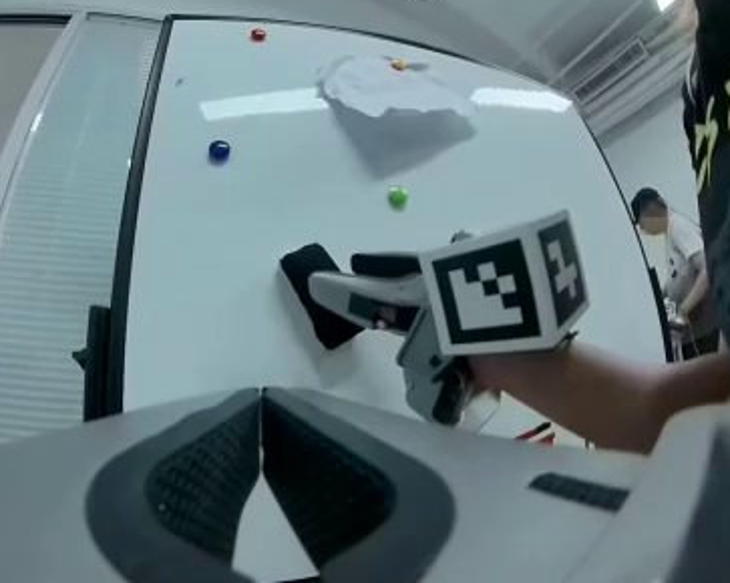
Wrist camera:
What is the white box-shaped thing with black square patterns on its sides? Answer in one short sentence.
It is a cube with printed tracking markers on it.
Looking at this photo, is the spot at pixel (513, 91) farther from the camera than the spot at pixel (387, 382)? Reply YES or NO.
YES
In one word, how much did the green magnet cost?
Unknown
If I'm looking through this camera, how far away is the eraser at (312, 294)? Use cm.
approximately 27.8 centimeters
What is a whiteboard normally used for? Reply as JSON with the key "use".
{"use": "writing and drawing with markers that can be wiped off"}
